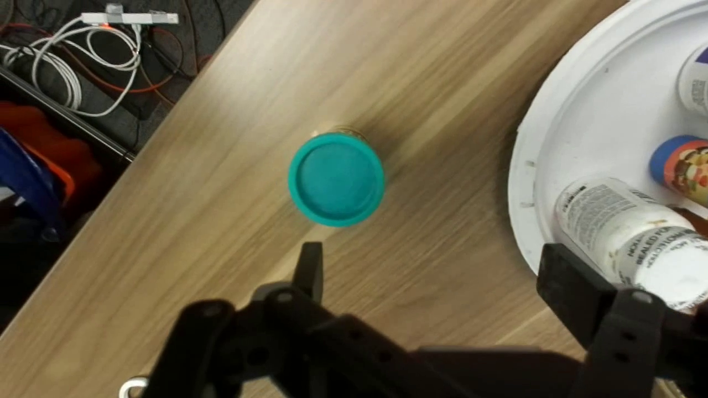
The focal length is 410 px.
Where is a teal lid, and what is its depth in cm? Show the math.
Location: (335, 176)
Edges: (289, 179), (384, 179)
Apparent span = 384 - 289 = 95 px
Physical span ~ 4.9 cm
Distance from the camera = focal length * physical span / apparent span = 410 * 4.9 / 95 = 21.1 cm
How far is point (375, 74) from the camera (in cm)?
24.1
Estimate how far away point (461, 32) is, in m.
0.230
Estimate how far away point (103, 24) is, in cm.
122.9
